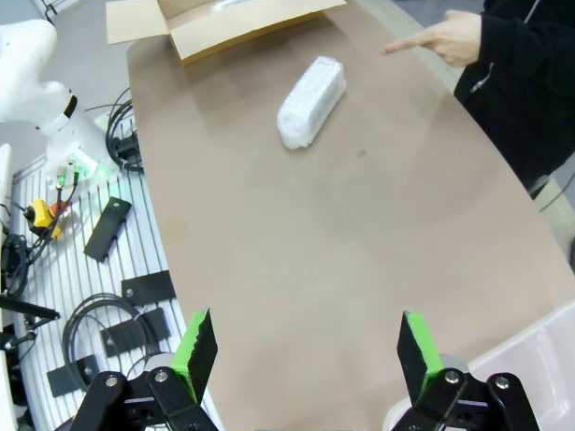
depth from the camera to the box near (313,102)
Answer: 20 inches
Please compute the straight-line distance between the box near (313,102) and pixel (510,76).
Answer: 15 inches
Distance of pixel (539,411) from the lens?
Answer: 13 inches
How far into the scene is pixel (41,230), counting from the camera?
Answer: 26 inches
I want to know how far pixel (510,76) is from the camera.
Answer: 20 inches
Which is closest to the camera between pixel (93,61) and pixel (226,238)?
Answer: Pixel (226,238)
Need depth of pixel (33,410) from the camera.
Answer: 20 inches
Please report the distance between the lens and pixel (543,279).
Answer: 17 inches
